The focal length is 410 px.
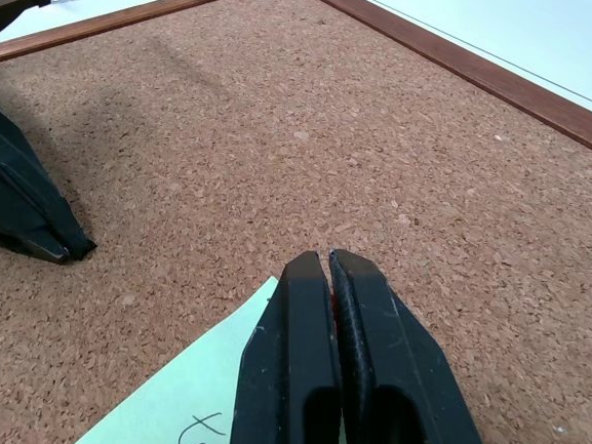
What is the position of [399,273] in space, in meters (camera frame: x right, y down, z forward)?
(0.029, 0.015, 0.115)

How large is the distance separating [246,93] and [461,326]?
129 mm

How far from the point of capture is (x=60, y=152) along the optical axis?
15.4 cm

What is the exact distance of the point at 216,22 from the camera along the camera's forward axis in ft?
0.74

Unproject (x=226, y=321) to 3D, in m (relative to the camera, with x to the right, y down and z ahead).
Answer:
(-0.019, 0.026, 0.105)

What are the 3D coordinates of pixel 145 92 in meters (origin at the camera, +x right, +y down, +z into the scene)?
(-0.069, -0.059, 0.180)

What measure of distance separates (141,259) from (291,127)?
0.256ft

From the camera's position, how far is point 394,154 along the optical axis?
0.15 metres

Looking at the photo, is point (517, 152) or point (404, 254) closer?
point (404, 254)

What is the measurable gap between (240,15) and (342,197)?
0.15 metres

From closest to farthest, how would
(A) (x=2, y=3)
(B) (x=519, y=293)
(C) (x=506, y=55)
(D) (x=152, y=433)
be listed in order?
1. (D) (x=152, y=433)
2. (B) (x=519, y=293)
3. (A) (x=2, y=3)
4. (C) (x=506, y=55)

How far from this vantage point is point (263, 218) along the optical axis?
5.07 inches

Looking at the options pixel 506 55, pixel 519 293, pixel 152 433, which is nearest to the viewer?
pixel 152 433

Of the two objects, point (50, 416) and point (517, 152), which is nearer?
point (50, 416)

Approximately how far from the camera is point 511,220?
0.415ft

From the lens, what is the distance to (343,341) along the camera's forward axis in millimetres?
74

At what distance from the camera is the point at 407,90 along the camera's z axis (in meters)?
0.17

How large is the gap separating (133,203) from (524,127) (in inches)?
5.85

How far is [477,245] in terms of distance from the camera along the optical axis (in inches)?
4.74

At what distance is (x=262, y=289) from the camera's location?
0.11m

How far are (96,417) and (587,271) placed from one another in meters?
0.13

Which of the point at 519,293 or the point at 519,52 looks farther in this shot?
the point at 519,52
